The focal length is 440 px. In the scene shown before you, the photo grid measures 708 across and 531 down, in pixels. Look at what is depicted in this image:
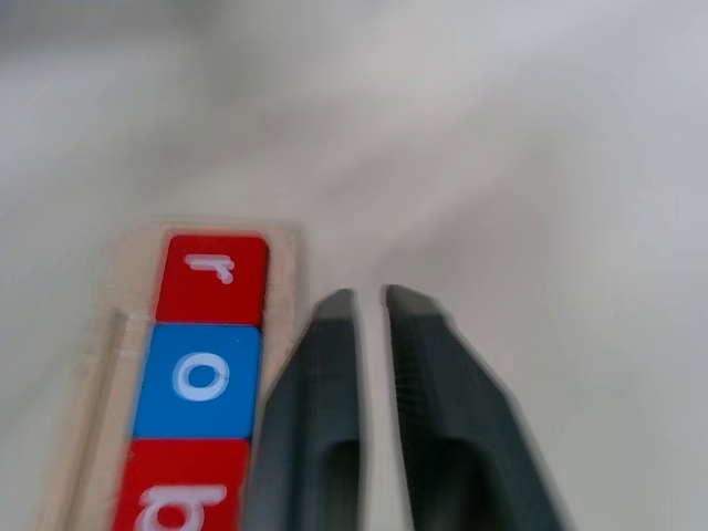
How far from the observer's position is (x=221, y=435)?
11.2 cm

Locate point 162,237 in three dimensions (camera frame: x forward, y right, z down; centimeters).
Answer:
(14.6, -6.3, -0.9)

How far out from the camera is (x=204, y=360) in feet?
0.399

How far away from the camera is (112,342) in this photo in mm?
128

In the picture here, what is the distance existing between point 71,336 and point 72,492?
0.044m

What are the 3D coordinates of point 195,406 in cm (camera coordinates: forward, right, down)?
(11.6, -4.1, 3.8)

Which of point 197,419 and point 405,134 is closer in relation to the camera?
point 197,419

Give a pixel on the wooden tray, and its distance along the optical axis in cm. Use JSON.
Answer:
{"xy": [116, 364], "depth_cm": 12.4}

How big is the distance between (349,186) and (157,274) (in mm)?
73

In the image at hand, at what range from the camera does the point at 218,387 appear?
11.8 cm

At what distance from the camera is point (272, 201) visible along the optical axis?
156 mm

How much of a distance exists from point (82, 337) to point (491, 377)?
4.70 inches

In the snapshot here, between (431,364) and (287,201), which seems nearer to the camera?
(431,364)

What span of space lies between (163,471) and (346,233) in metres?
0.089

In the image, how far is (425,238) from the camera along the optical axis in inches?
6.05

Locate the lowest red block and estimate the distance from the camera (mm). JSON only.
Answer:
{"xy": [181, 500], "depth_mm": 105}

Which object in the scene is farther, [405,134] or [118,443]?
[405,134]

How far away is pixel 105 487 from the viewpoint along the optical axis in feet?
0.356

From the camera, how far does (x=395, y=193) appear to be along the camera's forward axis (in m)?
0.163
